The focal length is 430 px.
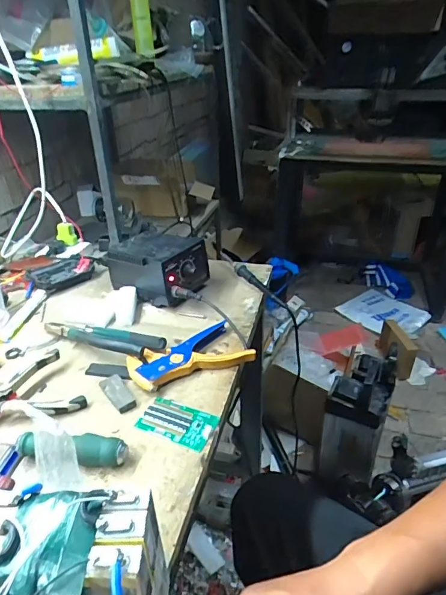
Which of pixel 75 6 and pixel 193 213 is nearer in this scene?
pixel 75 6

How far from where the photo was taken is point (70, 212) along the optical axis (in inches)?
57.94

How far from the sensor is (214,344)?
0.636m

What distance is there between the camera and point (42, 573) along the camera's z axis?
251 mm

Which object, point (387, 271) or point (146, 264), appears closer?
point (146, 264)

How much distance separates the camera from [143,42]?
1.134 meters

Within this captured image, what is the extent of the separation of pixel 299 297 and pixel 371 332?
0.383 metres

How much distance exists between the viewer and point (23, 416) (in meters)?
0.522

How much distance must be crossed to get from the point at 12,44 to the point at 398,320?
1673 millimetres

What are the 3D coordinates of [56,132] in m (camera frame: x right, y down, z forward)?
(-0.553, -0.549, 1.426)

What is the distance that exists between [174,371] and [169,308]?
0.558 feet

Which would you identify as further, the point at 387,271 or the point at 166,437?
the point at 387,271

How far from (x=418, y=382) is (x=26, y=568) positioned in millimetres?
1565

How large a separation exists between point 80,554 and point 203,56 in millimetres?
1508

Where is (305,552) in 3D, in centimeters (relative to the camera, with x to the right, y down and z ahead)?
(10.6, 32.8, 55.3)

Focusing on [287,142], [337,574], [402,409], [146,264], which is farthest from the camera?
[287,142]

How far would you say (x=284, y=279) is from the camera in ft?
6.462

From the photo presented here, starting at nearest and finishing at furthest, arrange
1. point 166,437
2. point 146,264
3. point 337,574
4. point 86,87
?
point 337,574, point 166,437, point 146,264, point 86,87

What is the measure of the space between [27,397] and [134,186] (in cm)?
99.1

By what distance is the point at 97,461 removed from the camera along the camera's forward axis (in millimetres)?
449

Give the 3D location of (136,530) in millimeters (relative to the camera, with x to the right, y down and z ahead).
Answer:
(-55, 149, 273)

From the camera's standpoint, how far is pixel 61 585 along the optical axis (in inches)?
9.70

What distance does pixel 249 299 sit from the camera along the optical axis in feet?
2.414
